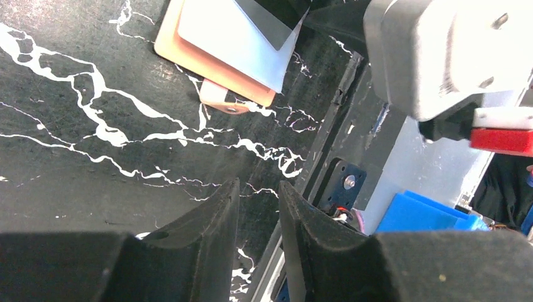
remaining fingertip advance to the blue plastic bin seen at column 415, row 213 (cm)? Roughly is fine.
approximately 11 cm
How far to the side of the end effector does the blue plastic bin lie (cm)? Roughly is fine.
right: 23 cm
